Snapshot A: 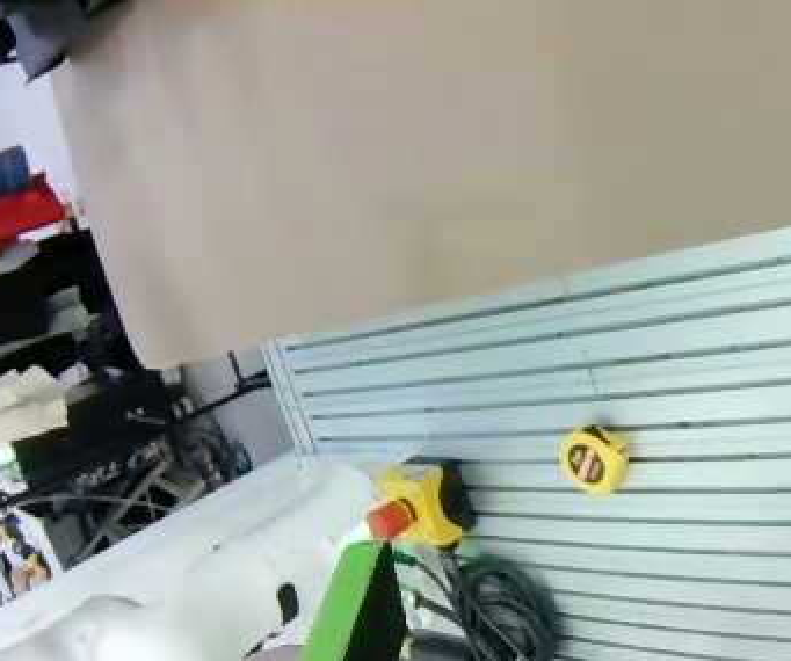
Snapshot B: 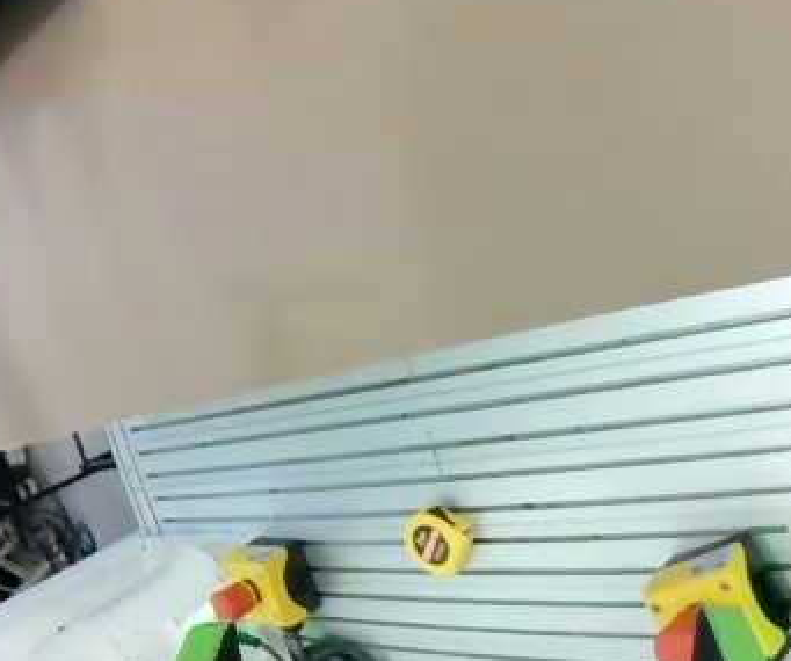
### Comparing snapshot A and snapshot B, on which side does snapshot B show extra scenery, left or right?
right

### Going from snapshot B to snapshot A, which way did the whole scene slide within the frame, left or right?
right

